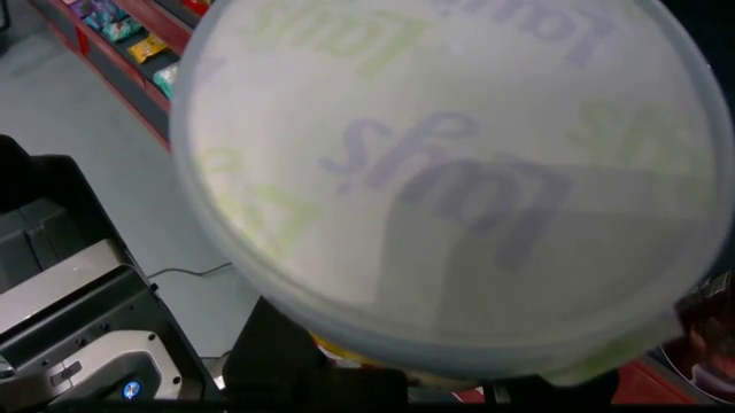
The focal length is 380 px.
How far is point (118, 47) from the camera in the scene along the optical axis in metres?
1.168

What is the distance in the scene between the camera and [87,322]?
0.410 meters

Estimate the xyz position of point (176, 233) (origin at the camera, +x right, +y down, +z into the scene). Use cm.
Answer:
(-70.8, 9.7, 140.7)

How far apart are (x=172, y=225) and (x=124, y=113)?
0.706 metres

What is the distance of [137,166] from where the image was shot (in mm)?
1576

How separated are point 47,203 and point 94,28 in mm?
1064

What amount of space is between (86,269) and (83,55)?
6.528 ft

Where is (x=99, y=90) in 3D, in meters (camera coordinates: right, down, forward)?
(-1.298, -0.575, 1.826)

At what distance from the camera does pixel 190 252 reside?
1.362m

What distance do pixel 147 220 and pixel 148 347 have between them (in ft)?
3.971

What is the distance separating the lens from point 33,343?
15.35 inches

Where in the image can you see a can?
(342, 341)

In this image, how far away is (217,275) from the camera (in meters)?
1.316

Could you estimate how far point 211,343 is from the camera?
1.209m

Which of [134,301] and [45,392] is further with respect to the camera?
[134,301]

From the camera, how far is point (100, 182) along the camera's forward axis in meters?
1.551

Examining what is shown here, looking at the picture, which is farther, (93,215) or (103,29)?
(103,29)

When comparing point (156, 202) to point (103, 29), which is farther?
point (156, 202)
